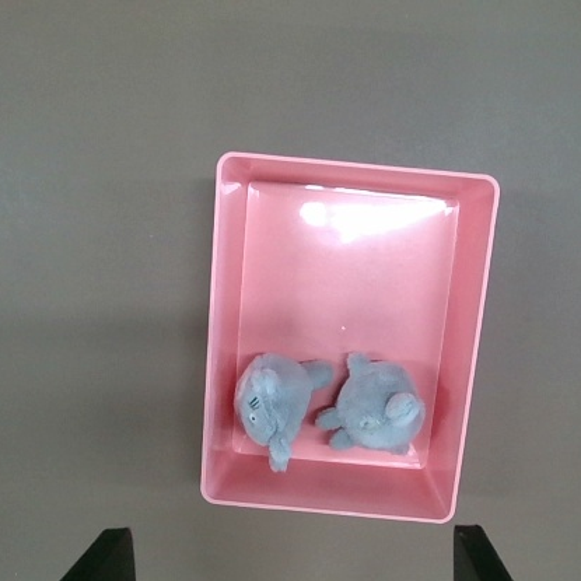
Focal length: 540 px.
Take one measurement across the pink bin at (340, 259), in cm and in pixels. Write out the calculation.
Real size: about 24.8 cm
Edge pixels: (208, 326), (476, 349)
Size in the image = sqrt((476 - 208)^2 + (349 - 326)^2) = 269 px
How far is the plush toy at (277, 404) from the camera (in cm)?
54.0
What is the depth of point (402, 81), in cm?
53.1
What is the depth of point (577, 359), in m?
0.581
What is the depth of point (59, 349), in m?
0.591
